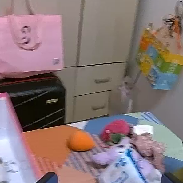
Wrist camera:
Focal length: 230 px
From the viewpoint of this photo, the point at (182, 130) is 1063 mm away.
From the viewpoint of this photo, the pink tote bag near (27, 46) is 957 mm away.
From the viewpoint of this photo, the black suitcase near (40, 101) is 980 mm away.
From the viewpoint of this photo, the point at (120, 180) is 337 mm away.
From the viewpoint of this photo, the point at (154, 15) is 1179 mm away.
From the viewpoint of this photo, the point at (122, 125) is 469 mm away.
